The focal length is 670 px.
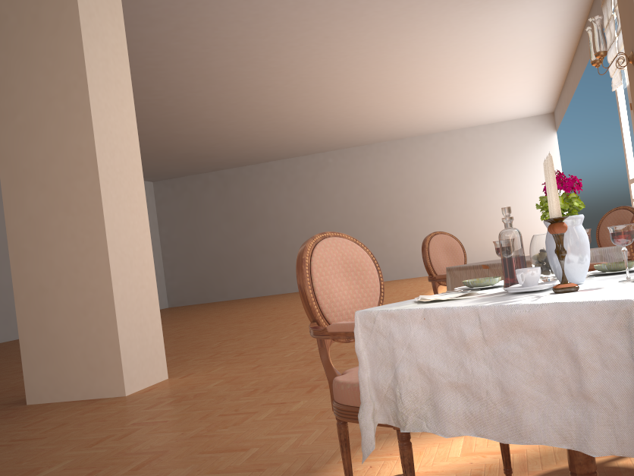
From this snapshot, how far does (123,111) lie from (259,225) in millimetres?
14810

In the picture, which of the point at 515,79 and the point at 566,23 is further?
the point at 515,79

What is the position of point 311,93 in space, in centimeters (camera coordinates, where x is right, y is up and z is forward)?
(-11, 274, 1280)

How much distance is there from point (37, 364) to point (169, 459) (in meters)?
2.70

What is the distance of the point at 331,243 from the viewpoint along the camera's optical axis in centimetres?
247

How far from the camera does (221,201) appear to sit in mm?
20840

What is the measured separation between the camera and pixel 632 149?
7.75 metres

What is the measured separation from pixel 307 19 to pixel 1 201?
30.9 feet

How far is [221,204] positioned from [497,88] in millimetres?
9655

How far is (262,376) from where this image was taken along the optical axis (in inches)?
205

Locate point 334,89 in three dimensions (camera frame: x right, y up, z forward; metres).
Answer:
(0.32, 2.80, 12.67)

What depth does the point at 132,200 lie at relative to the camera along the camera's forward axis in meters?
5.65

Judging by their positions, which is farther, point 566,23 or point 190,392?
point 566,23

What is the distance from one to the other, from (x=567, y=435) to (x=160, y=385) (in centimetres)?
456

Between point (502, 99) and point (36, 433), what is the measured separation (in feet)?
44.7

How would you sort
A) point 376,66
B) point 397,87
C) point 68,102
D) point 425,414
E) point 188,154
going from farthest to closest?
point 188,154 → point 397,87 → point 376,66 → point 68,102 → point 425,414

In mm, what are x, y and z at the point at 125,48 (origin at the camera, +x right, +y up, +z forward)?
(-1654, 1639, 5875)

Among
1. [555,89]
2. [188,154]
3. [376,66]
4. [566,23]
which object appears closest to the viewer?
[566,23]

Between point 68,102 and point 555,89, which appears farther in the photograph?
point 555,89

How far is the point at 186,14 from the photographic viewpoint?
8.20m

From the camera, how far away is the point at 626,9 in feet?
15.3

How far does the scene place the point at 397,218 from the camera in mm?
19321

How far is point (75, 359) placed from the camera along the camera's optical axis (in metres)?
5.30
